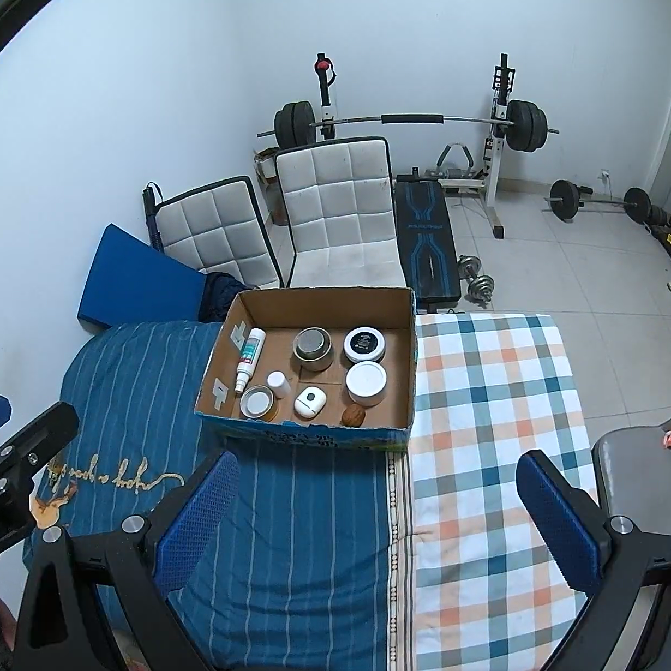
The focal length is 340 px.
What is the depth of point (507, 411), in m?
0.547
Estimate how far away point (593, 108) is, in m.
1.454
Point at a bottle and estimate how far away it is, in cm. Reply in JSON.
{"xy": [252, 346], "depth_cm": 62.1}
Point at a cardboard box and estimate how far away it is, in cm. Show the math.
Location: (280, 311)
Edge pixels: (209, 359), (415, 370)
Apparent size = sqrt((415 - 209)^2 + (370 - 359)^2) = 206 px
Actual size: about 36.2 cm
Distance = focal length * actual size / apparent size = 340 * 36.2 / 206 = 59.7 cm
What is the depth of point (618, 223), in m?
1.978
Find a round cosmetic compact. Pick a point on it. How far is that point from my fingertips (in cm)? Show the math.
Where the fingertips would meet: pixel (377, 448), depth: about 12.9 cm
Round cosmetic compact: pixel (365, 343), depth: about 60.3 cm
Ahead = object depth - fingertip depth = 60.3 - 12.9 = 47.4 cm
Right of the fingertips: about -1.8 cm
Down from the fingertips: about -5.8 cm
Distance = sqrt(ahead^2 + right^2 + down^2) = sqrt(47.4^2 + (-1.8)^2 + (-5.8)^2) = 47.8 cm
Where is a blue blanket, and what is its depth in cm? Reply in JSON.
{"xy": [289, 585], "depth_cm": 41.8}
